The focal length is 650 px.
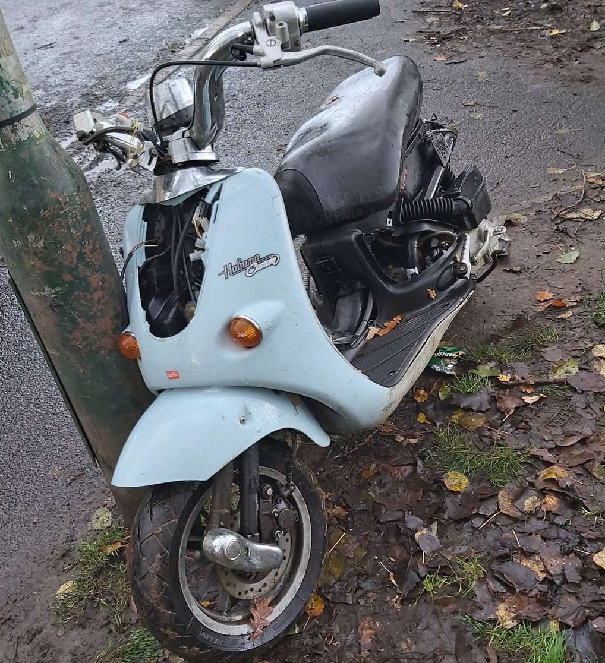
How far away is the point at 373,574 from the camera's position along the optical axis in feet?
7.92

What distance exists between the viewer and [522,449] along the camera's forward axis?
2.71 metres

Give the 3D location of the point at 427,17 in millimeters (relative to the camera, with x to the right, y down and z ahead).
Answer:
(1419, -3580, 7399)

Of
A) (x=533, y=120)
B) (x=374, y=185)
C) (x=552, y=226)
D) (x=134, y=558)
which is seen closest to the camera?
(x=134, y=558)

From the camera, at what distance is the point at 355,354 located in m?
2.64

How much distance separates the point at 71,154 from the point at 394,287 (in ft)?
13.2

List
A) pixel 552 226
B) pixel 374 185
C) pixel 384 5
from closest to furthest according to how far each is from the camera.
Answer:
pixel 374 185 → pixel 552 226 → pixel 384 5

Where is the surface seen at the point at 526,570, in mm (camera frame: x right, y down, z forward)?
(779, 833, 2270)

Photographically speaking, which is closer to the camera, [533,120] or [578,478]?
[578,478]

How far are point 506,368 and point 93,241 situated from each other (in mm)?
1997

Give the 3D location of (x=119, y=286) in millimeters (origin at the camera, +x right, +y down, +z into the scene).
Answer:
(-620, -152, 2196)

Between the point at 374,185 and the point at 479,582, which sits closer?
the point at 479,582

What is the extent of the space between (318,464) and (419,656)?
929 mm

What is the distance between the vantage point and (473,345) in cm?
329

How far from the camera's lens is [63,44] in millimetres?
8440

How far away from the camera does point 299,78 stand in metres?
6.54

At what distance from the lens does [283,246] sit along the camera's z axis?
2.06 meters

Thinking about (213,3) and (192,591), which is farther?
(213,3)

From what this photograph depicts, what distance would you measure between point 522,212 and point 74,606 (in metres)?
3.35

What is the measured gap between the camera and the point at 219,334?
6.52 ft

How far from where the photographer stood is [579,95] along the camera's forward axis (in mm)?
5277

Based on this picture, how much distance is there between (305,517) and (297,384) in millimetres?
488

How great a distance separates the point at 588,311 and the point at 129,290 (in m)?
2.30
